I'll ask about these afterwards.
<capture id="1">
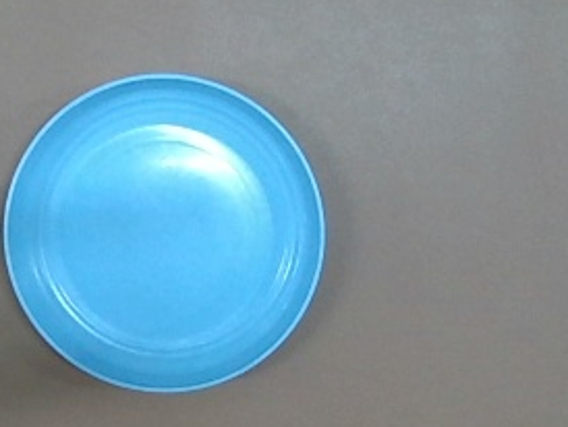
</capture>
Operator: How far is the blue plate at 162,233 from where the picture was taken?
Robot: Approximately 0.508 meters
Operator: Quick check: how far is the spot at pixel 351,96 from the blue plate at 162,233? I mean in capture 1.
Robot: Approximately 0.147 meters
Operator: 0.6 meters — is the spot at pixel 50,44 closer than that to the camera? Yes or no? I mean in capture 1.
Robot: Yes
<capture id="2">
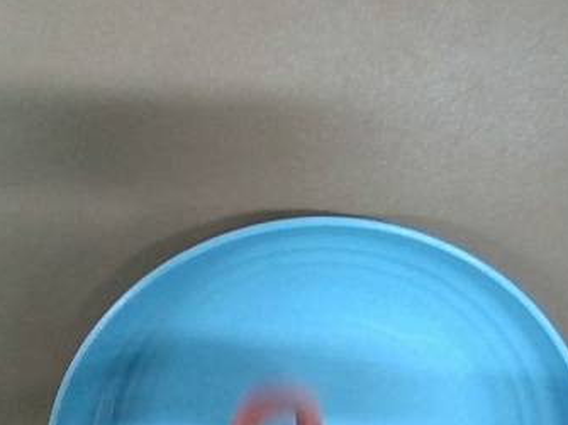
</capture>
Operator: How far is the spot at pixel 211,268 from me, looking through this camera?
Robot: Approximately 0.225 meters
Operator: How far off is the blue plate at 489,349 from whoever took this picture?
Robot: Approximately 0.232 meters
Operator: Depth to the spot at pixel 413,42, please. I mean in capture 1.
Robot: Approximately 0.517 meters
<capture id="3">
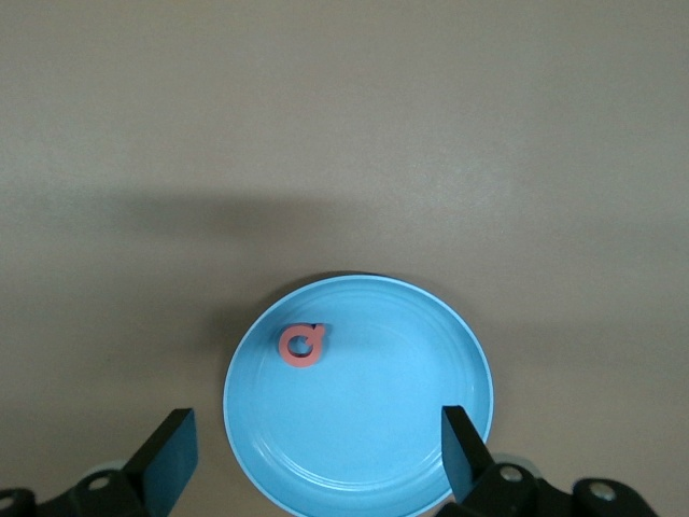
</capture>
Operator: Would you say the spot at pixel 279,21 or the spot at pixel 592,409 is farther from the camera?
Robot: The spot at pixel 592,409
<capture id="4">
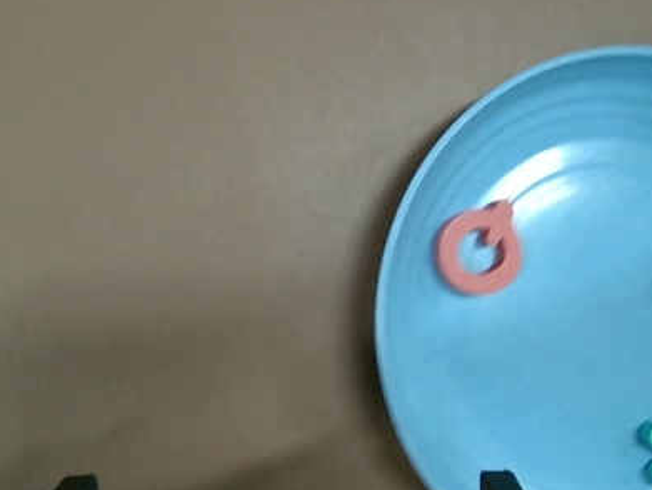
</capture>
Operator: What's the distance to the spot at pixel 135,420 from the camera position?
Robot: Approximately 0.237 meters
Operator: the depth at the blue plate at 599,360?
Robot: Approximately 0.252 meters
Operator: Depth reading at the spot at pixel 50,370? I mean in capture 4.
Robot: Approximately 0.234 meters
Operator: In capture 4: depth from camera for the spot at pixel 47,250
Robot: Approximately 0.234 meters
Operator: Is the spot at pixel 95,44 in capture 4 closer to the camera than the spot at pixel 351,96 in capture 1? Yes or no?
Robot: Yes
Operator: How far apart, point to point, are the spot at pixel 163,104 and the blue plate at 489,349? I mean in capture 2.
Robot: Approximately 0.145 meters
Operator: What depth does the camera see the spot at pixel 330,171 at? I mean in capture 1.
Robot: Approximately 0.519 meters
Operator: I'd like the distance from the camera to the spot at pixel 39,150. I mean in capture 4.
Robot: Approximately 0.234 meters
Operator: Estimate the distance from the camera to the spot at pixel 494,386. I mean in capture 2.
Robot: Approximately 0.235 meters
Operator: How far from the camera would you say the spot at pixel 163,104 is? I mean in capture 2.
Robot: Approximately 0.234 meters
